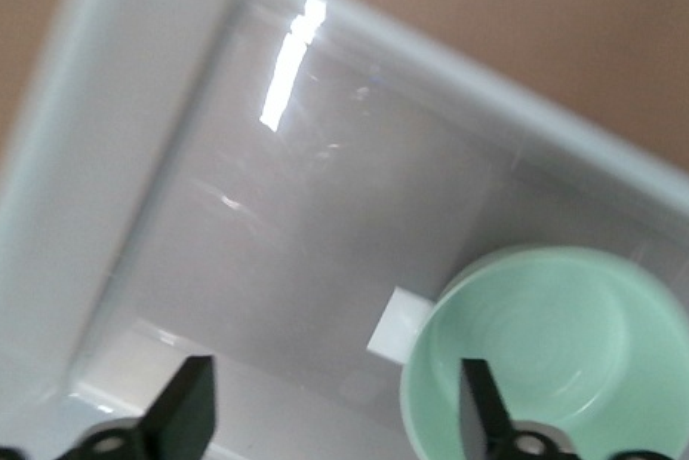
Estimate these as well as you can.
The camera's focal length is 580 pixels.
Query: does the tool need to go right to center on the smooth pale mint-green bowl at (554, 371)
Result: Yes
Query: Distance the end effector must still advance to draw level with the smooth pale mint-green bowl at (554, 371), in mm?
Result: 103 mm from the fingertips.
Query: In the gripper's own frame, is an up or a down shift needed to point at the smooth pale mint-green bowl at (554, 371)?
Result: Shift down.
